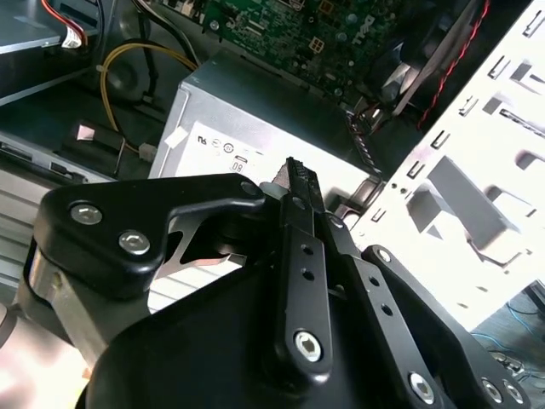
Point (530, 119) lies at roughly 35 centimeters from the camera.
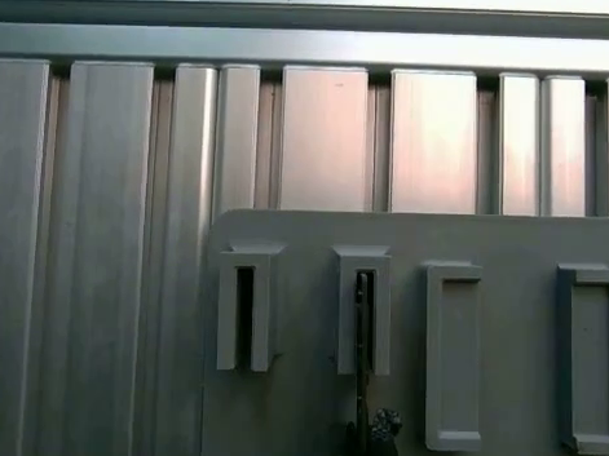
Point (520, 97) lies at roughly 18 centimeters from the camera.
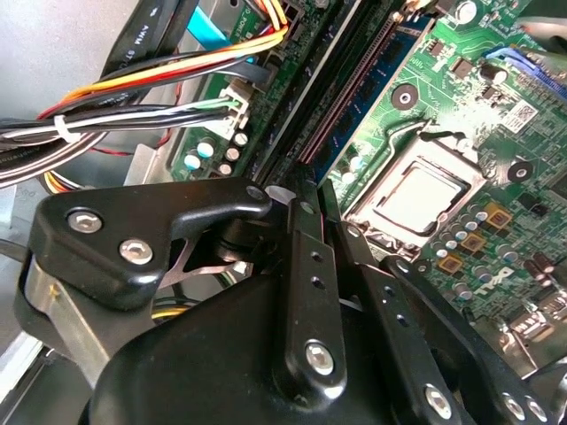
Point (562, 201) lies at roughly 18 centimeters from the camera.
